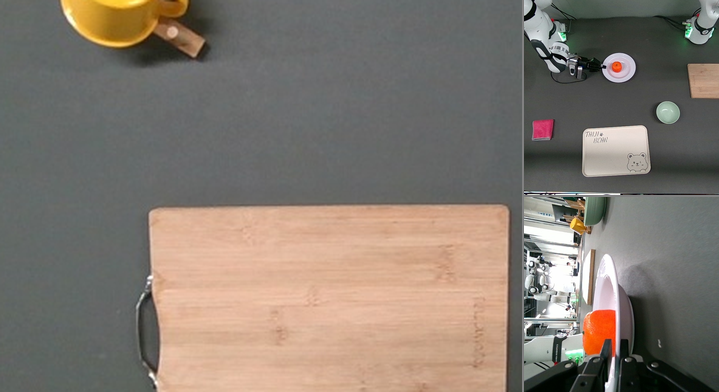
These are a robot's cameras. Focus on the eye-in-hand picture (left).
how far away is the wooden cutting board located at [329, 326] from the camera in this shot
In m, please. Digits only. 0.55
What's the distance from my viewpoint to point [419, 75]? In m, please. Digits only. 0.54
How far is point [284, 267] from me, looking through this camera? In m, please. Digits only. 0.56
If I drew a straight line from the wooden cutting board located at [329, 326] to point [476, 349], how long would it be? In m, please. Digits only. 0.14
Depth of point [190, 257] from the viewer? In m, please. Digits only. 0.57
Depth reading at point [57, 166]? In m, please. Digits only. 0.60
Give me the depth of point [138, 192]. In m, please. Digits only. 0.59
